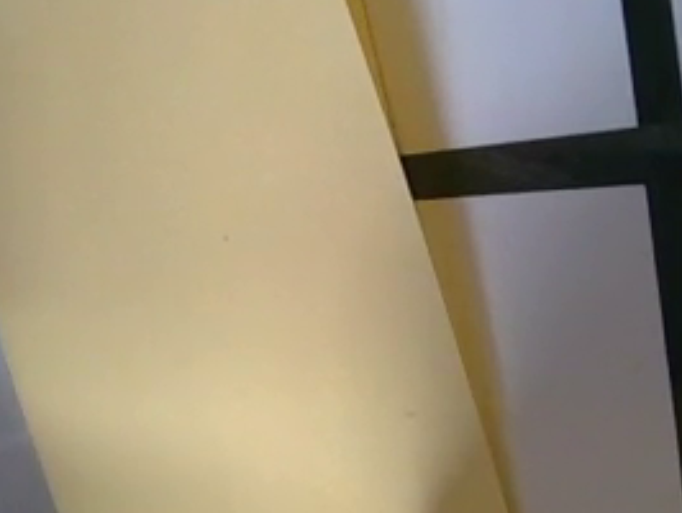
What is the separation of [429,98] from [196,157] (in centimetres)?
3.2

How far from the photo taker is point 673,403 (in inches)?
2.81

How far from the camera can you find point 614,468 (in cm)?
7.7

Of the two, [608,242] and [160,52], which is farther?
[160,52]

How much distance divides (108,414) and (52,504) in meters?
0.05

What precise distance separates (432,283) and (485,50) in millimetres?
20

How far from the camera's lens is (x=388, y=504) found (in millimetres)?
98

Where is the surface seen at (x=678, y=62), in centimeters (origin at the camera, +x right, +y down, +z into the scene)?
(2.2, -1.3, 6.5)

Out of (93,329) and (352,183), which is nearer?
(352,183)

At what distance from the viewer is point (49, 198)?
13.5cm

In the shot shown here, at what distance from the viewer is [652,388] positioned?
0.238 feet

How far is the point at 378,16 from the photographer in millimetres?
87

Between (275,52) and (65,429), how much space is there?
3.19 inches

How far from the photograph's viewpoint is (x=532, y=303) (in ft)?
0.26

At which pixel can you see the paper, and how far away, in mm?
[193, 232], 111 mm

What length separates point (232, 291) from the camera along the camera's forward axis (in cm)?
10.8

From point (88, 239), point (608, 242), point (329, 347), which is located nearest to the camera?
point (608, 242)

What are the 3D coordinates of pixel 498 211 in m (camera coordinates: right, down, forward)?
(0.013, -0.004, 0.081)
